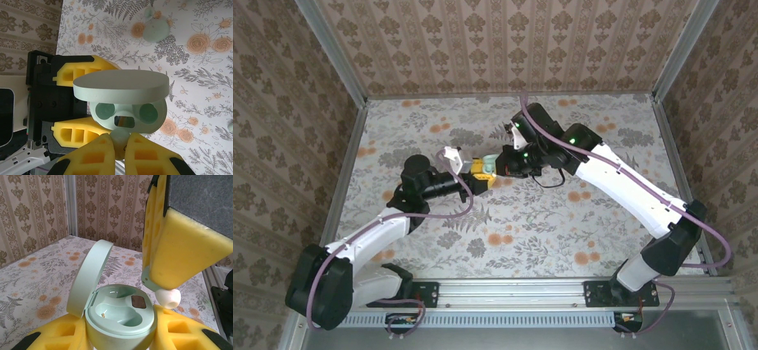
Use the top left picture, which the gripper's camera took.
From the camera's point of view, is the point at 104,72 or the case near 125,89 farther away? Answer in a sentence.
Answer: In this photo, of the case near 125,89 and the point at 104,72, the more distant one is the point at 104,72.
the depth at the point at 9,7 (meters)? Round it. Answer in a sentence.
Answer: From the lens, the point at 9,7 is about 0.48 m away.
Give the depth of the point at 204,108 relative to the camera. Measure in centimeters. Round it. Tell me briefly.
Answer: The depth of the point at 204,108 is 29 cm.
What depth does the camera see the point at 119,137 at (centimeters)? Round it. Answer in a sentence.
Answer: The range from the camera to the point at 119,137 is 8 cm.
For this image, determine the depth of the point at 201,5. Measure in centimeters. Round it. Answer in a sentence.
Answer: Looking through the camera, the point at 201,5 is about 28 cm away.
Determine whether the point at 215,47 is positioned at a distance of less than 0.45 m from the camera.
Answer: Yes
